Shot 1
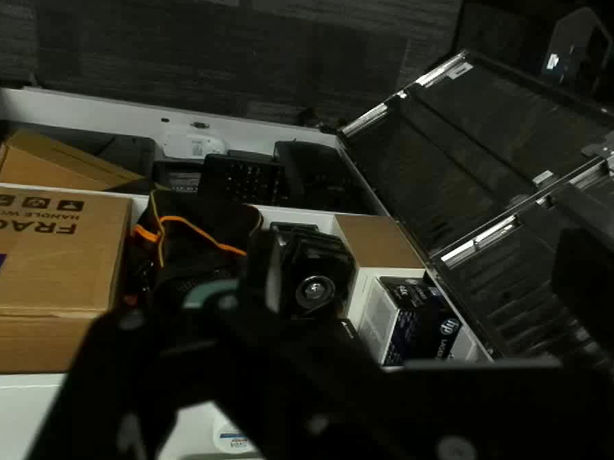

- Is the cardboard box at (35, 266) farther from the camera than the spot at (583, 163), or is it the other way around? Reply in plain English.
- Given the cardboard box at (35, 266) and the spot at (583, 163), the farther one from the lens is the spot at (583, 163).
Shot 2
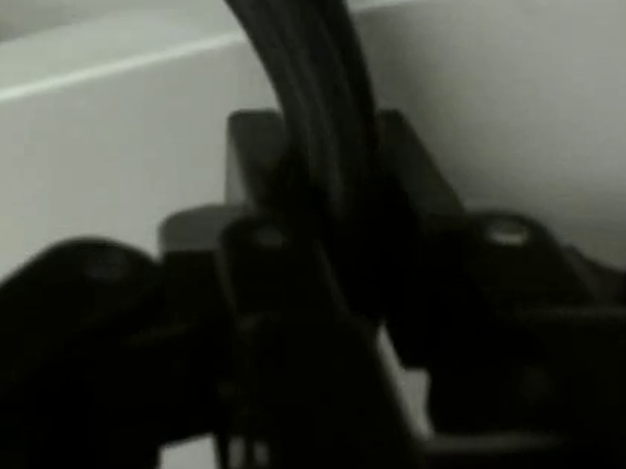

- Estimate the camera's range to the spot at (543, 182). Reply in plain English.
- From where the picture was taken, the spot at (543, 182) is about 187 mm away.
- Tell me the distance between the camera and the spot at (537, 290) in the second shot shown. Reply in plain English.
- From the lens, the spot at (537, 290) in the second shot shown is about 120 mm away.
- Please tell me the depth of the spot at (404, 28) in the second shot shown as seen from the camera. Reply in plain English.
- The camera is separated from the spot at (404, 28) in the second shot shown by 165 mm.
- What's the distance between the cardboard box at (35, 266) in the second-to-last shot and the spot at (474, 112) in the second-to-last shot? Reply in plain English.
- The distance separating the cardboard box at (35, 266) in the second-to-last shot and the spot at (474, 112) in the second-to-last shot is roughly 937 mm.
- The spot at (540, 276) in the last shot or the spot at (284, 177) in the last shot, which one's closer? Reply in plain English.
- Comparing the spot at (284, 177) in the last shot with the spot at (540, 276) in the last shot, the nearer to the camera is the spot at (540, 276) in the last shot.
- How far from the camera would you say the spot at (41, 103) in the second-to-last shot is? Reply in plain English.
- The spot at (41, 103) in the second-to-last shot lies at roughly 1115 mm from the camera.
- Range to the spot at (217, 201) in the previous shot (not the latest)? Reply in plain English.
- The spot at (217, 201) in the previous shot (not the latest) is at a depth of 888 mm.
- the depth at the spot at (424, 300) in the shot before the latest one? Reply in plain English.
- In camera coordinates, the spot at (424, 300) in the shot before the latest one has a depth of 800 mm.
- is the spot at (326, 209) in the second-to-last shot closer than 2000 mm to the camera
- yes
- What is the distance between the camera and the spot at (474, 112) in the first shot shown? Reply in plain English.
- Measured from the camera, the spot at (474, 112) in the first shot shown is 1142 mm away.
